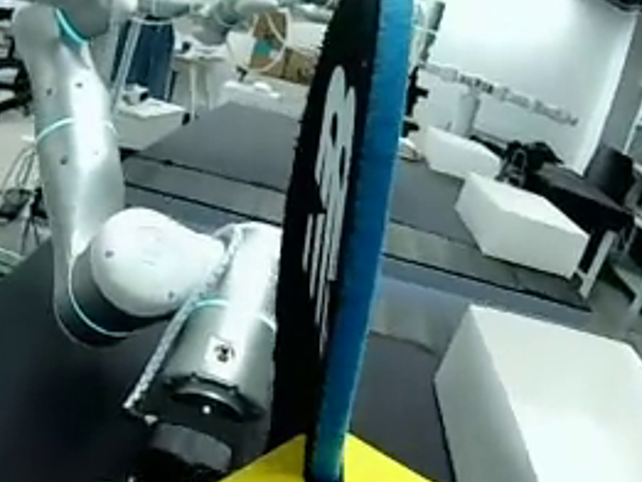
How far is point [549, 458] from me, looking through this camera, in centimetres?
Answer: Depth: 42.4 cm.
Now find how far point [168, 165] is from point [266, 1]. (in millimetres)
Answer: Close to 513 mm.
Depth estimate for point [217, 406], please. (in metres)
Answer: About 0.403 m.
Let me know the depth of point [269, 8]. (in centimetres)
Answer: Estimated at 125.3 cm.
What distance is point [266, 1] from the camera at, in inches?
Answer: About 48.8 in from the camera.
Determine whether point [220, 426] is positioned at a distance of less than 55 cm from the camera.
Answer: Yes.
